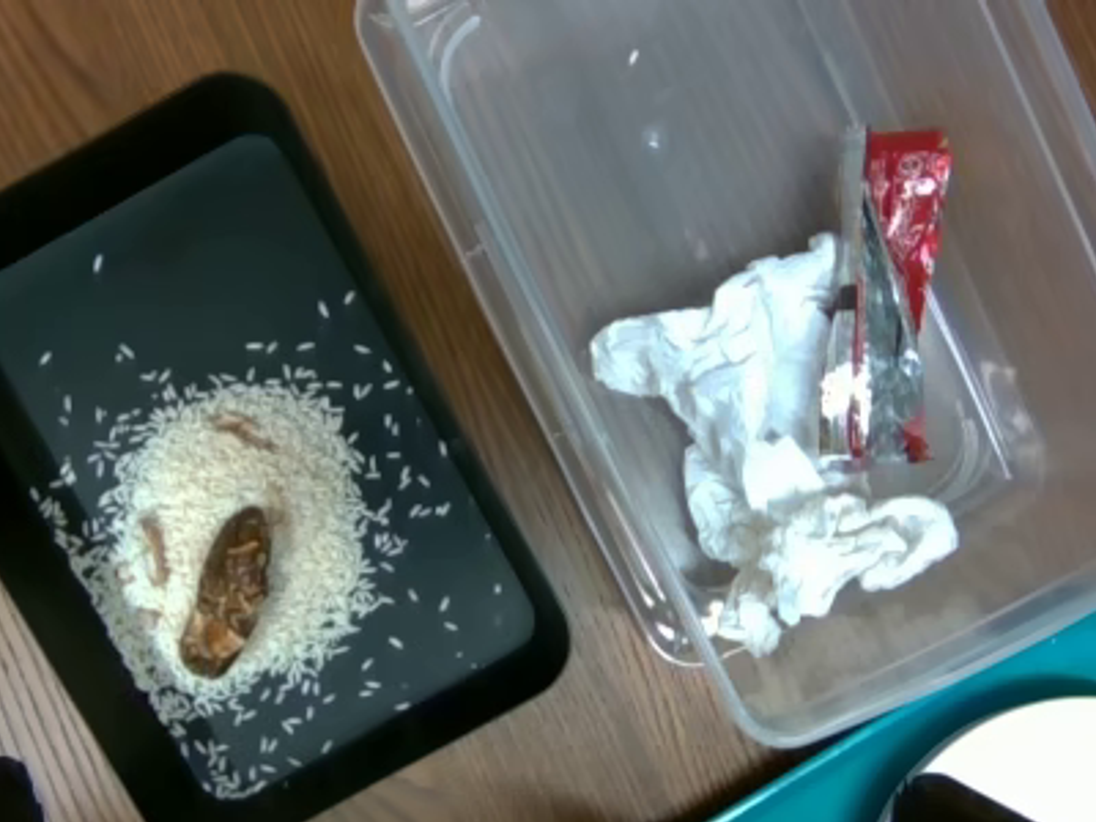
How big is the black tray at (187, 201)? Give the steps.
Physical size: about 28.2 cm
Edges: (43, 171), (380, 777)
Size in pixels = sqrt((380 - 43)^2 + (777 - 171)^2) = 693 px
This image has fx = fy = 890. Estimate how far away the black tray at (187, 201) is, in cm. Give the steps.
Depth = focal length * physical size / size in pixels = 890 * 28.2 / 693 = 36.2 cm
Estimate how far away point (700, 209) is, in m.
0.378
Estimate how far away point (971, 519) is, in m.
0.389
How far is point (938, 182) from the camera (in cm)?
33.2
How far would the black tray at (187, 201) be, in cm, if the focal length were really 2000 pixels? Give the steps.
Depth = focal length * physical size / size in pixels = 2000 * 28.2 / 693 = 81.4 cm
